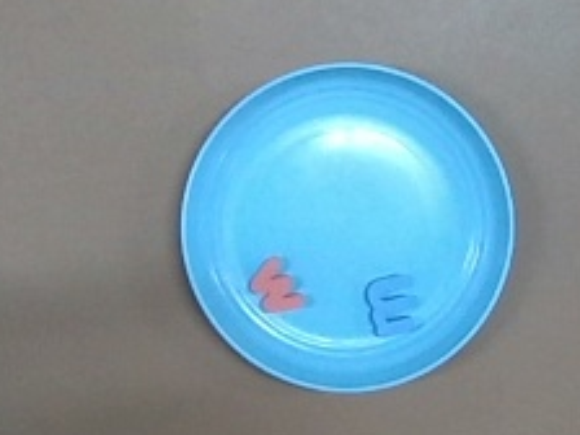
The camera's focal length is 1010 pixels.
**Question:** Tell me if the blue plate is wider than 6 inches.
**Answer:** yes

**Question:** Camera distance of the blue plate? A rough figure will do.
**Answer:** 24 inches

